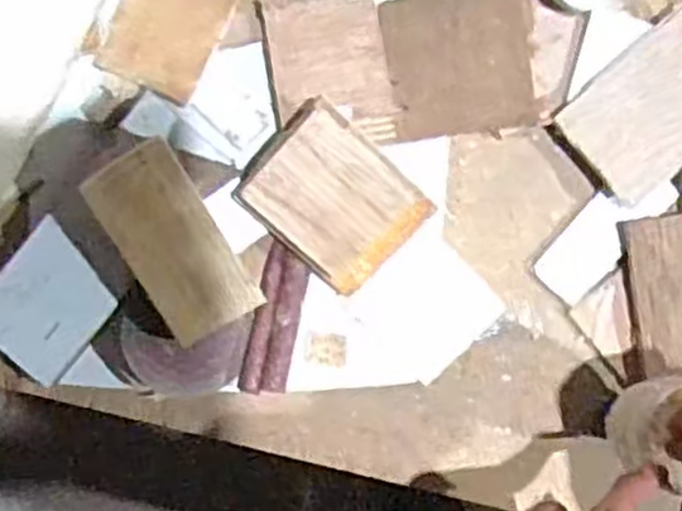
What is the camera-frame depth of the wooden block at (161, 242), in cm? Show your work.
Opposite edges: (116, 156), (225, 327)
Actual size across the line of sight ~ 12.0 cm
Size in pixels = sqrt((225 - 116)**2 + (327 - 156)**2) = 203 px
Focal length ~ 870 px
Depth = focal length * actual size / size in pixels = 870 * 12.0 / 203 = 51.4 cm
